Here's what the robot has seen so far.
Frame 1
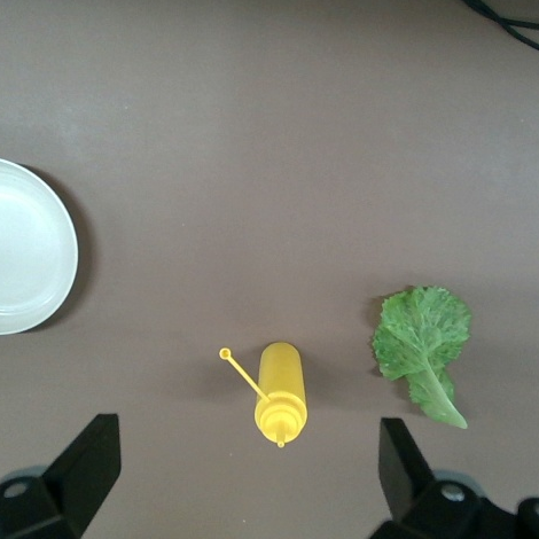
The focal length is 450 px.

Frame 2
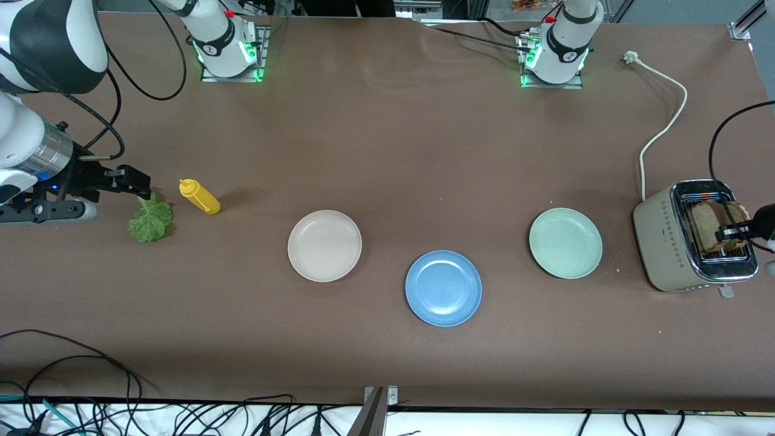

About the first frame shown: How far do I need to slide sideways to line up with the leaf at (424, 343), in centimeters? right 17.8 cm
